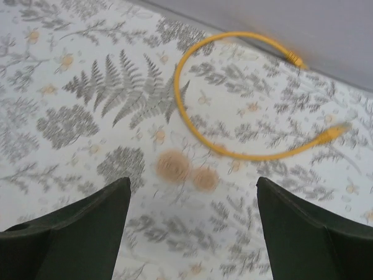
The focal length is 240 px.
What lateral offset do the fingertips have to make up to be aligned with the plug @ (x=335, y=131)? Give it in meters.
Right by 0.172 meters

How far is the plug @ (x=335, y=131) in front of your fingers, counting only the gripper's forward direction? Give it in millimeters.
About 129 millimeters

